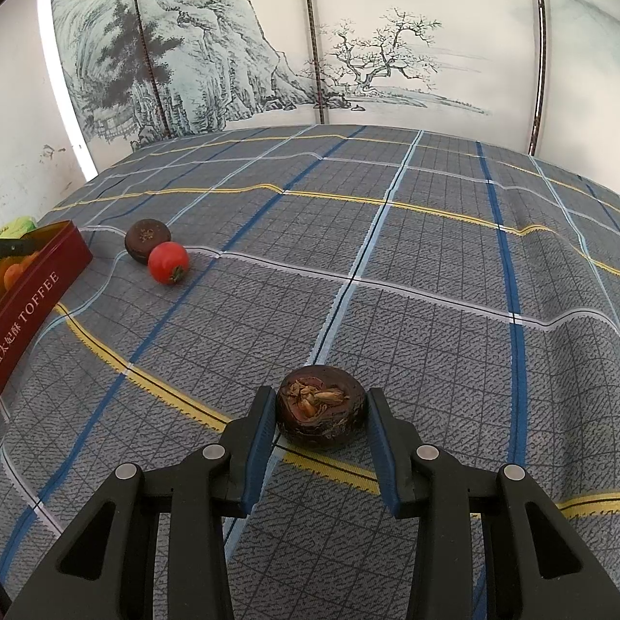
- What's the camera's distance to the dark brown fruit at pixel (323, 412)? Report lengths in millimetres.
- around 110 millimetres
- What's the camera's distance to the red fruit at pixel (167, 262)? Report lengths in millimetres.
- around 186 millimetres
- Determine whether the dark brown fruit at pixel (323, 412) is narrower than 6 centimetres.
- yes
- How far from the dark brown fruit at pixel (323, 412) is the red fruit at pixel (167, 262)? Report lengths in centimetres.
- around 15.0 centimetres
